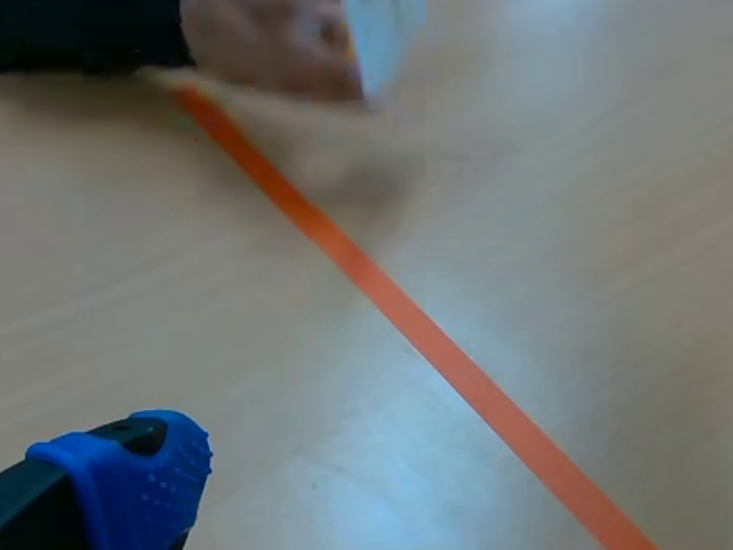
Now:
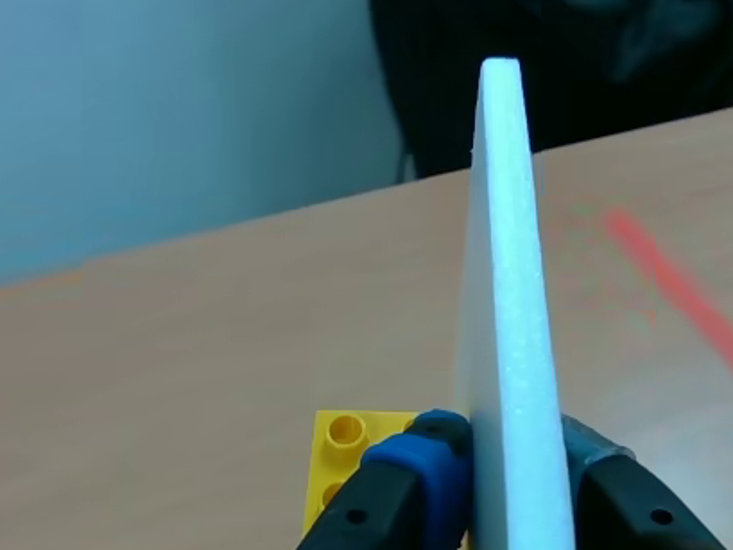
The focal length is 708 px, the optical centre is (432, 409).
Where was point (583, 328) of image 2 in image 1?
[132, 173]
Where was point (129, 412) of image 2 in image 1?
out of view
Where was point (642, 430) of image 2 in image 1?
[177, 241]
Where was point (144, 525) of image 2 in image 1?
out of view
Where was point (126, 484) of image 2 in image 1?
out of view
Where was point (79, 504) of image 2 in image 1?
out of view
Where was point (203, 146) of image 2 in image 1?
out of view
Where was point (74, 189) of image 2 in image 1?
out of view
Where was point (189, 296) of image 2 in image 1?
out of view
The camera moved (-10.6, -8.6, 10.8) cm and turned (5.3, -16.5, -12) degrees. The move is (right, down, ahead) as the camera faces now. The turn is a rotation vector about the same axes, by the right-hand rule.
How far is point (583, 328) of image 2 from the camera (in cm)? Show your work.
Match in image 1: (132, 173)
Lens distortion: small
Corrected for the turn = (132, 173) rotated by (-5.3, 16.5, 12) degrees = (398, 225)
Shift in x = 398 - 583 = -185 px
Pixels from centre = 398 - 432 = -34 px
Depth = (focal length · move right - pixels from centre · move ahead) / shift = (708 · (-10.6) - (-34) · 10.8) / (-185) = (-7504.8 - (-367.2)) / (-185) = -7137.6 / (-185) = 38.6 cm
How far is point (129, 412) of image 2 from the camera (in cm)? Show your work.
Match in image 1: out of view, so can't triangulate
Depth by eye ≈ 37.0 cm
